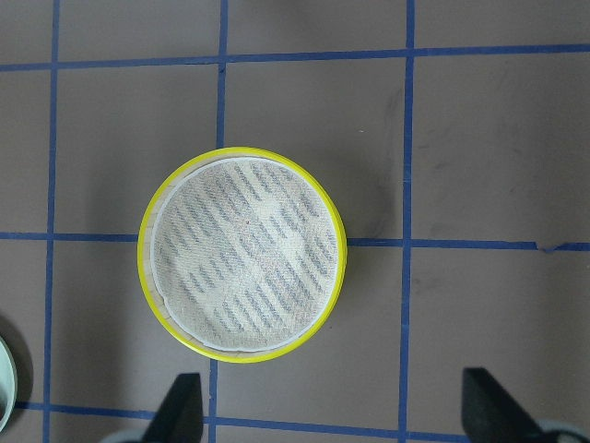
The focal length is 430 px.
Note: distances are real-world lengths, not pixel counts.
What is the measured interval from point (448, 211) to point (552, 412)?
0.270m

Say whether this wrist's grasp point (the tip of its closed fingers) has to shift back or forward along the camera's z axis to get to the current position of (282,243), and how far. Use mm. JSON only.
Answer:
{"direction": "forward", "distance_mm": 306}

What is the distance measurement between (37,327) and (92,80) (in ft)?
1.158

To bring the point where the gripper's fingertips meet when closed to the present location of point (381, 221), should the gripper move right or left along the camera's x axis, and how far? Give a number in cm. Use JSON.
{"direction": "right", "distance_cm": 9.1}

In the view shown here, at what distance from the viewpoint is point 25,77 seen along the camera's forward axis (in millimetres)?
602

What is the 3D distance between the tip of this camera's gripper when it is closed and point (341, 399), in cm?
41.9

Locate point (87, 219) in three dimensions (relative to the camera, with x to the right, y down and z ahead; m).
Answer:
(-0.295, 0.001, 0.588)

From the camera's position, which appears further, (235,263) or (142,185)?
(142,185)

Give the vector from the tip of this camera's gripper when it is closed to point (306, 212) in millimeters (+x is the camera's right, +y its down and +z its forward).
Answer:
(-4, -67, 301)

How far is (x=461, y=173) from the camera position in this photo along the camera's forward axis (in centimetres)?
52.5

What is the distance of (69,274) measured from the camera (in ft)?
1.937

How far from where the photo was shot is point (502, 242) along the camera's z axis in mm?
518

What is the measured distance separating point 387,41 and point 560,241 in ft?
1.059

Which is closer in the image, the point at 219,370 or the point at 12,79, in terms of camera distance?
the point at 219,370

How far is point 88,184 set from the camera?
0.588m

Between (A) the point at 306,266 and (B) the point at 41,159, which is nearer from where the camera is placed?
(A) the point at 306,266

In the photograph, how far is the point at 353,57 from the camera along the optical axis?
1.783ft

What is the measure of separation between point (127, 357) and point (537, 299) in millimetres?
533

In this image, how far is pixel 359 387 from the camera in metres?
0.538

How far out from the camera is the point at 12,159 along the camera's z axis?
23.75 inches

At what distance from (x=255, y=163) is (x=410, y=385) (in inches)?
13.11

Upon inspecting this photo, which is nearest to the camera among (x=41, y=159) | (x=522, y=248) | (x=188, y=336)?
(x=188, y=336)

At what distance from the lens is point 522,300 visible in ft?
1.689

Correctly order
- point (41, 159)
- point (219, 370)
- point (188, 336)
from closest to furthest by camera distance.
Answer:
point (188, 336)
point (219, 370)
point (41, 159)

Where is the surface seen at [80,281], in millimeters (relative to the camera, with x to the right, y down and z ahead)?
(-304, 87, 588)

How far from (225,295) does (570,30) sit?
0.516 metres

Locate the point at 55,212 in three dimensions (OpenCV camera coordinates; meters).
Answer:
(-0.342, -0.008, 0.594)
